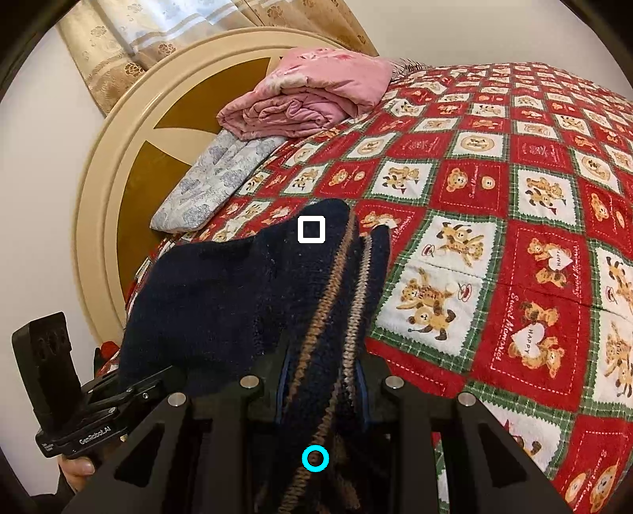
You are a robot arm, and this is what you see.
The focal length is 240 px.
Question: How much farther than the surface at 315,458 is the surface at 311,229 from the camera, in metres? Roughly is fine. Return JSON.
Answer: {"result_m": 0.06}

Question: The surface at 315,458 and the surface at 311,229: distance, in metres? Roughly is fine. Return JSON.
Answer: {"result_m": 0.10}

